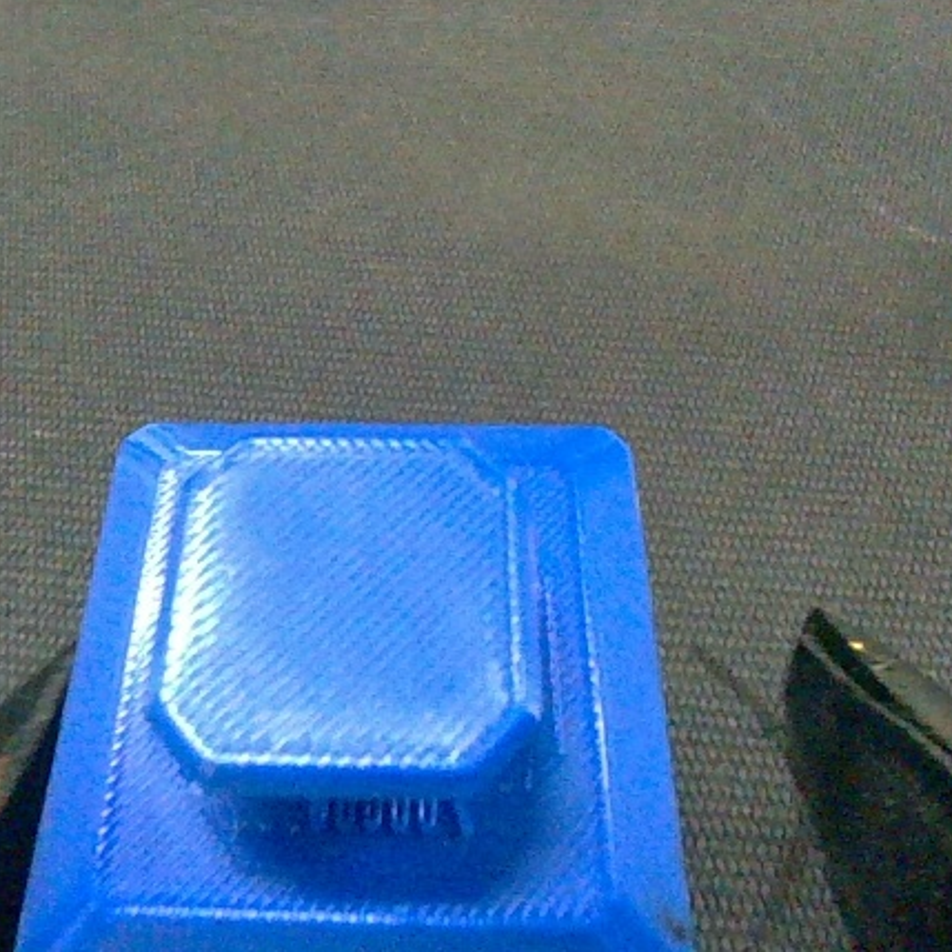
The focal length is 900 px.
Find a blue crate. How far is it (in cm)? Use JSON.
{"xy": [365, 724], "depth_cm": 5.9}
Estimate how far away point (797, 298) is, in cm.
17.7
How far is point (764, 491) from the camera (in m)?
0.15
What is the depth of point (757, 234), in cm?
18.7
